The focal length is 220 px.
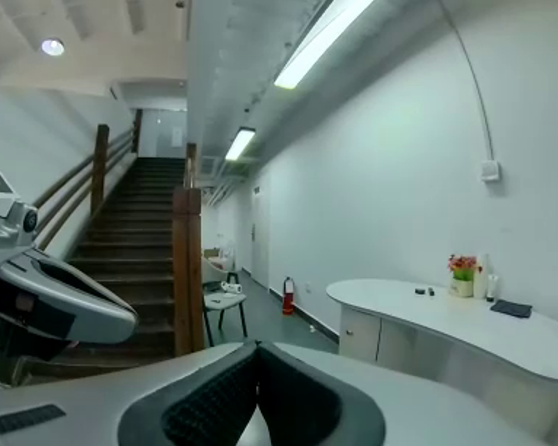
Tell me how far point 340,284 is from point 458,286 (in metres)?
0.598

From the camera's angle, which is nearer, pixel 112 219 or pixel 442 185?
pixel 442 185

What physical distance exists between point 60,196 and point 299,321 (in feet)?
10.051

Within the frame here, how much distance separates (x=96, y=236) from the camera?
2173 mm

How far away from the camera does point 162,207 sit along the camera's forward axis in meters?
2.938

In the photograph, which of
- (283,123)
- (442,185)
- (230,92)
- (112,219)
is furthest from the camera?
(283,123)

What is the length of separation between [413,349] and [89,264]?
2688mm

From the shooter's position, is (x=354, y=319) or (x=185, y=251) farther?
(x=185, y=251)

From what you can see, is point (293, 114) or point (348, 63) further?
point (293, 114)

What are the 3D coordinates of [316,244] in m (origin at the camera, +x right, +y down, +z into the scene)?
(0.399, 0.219, 2.277)

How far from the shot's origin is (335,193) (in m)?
1.971

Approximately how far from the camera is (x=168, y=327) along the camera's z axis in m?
1.441

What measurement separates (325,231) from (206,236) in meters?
3.757

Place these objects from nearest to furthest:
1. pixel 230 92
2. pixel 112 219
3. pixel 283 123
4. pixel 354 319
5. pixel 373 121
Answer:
pixel 354 319 < pixel 373 121 < pixel 230 92 < pixel 112 219 < pixel 283 123

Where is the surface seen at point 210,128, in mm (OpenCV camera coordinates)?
(-1038, -1466, 3158)

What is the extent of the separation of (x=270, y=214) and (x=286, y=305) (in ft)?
5.100

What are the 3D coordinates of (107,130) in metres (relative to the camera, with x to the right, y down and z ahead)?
(-2.631, -1.484, 2.702)

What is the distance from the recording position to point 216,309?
1.597 m

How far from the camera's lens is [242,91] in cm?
224.6

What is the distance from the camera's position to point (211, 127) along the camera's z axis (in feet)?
10.197

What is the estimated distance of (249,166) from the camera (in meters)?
4.758

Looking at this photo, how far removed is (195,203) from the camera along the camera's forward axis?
1.177 meters

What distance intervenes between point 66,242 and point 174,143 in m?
3.853
